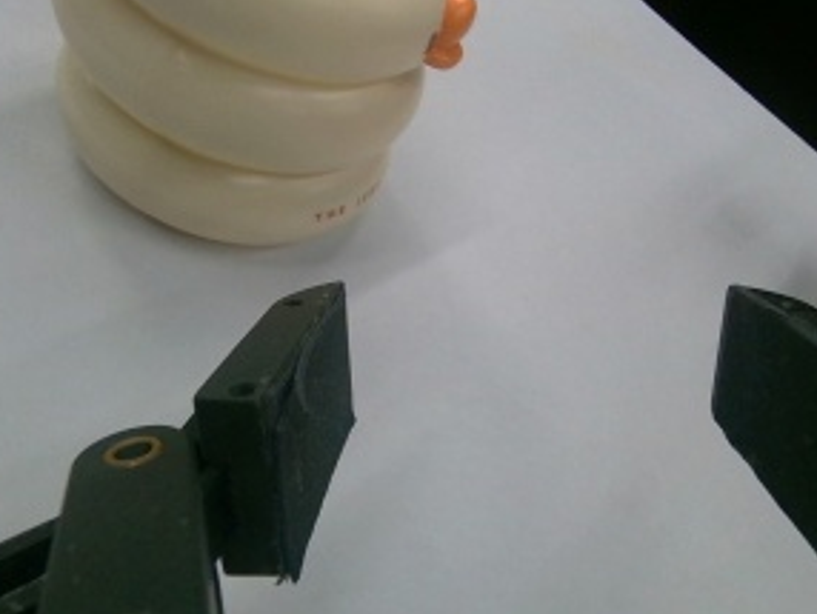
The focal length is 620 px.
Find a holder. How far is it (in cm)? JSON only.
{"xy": [244, 98], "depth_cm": 15.1}
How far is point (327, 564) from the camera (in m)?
0.157
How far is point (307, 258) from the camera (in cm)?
21.0
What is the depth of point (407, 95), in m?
0.182
